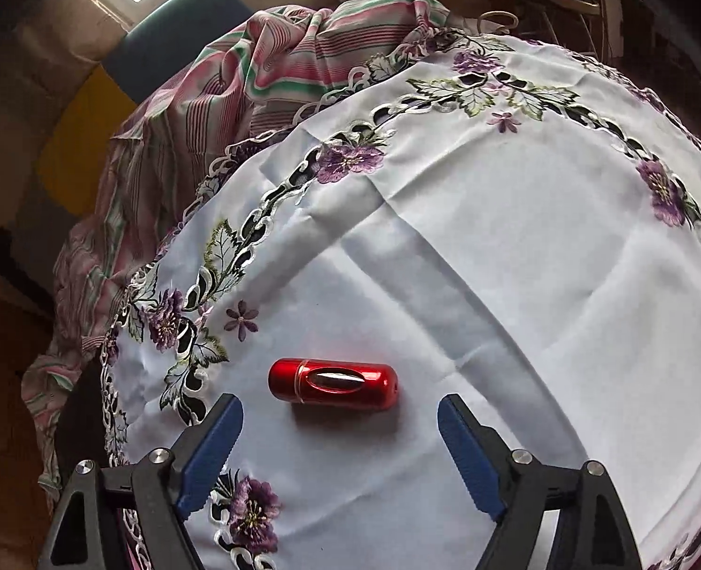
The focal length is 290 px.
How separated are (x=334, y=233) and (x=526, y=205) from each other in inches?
5.20

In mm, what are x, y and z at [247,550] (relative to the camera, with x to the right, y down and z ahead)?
(-69, 179, 125)

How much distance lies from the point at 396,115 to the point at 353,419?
0.814 feet

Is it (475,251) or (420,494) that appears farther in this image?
(475,251)

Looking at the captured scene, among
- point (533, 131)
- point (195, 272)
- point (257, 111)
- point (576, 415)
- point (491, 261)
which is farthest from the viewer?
point (257, 111)

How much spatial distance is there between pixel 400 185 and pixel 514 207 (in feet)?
0.264

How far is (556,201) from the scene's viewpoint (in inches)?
5.79

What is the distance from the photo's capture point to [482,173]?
0.576 feet

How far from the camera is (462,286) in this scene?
0.152m

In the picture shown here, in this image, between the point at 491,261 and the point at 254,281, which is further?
the point at 254,281

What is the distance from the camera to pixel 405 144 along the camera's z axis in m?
0.212

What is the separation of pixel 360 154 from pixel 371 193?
0.049 meters

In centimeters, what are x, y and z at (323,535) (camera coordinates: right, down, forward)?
(-1.4, 14.3, 11.9)

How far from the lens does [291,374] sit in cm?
14.7

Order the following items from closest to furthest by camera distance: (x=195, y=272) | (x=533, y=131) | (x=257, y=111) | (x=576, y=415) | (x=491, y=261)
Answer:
(x=576, y=415) < (x=491, y=261) < (x=533, y=131) < (x=195, y=272) < (x=257, y=111)

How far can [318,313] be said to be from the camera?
0.182 m

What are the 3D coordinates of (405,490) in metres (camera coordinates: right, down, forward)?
(0.029, 0.104, 0.118)

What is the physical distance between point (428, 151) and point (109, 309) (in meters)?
0.585

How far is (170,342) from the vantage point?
0.230m

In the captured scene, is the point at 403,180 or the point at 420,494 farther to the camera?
the point at 403,180

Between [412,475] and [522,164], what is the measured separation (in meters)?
0.210

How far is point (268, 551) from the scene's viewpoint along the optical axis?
122 mm

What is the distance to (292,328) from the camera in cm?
18.5
